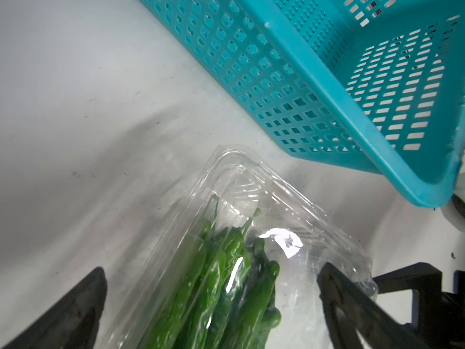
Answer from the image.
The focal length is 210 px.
**What's the offset between my fingertips and the blue basket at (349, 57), per axis of my own frame?**
0.171 metres right, 0.073 metres up, 0.217 metres forward

